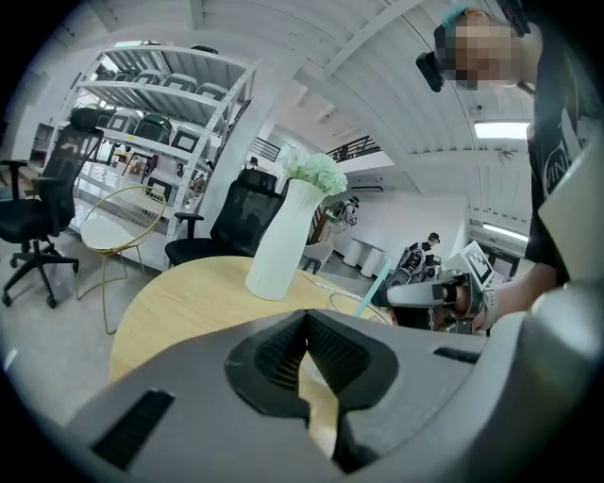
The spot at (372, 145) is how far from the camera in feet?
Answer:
11.0 feet
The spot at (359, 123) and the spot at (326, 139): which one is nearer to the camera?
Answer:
the spot at (359, 123)
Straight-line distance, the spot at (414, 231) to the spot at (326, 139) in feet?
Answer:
21.7 feet
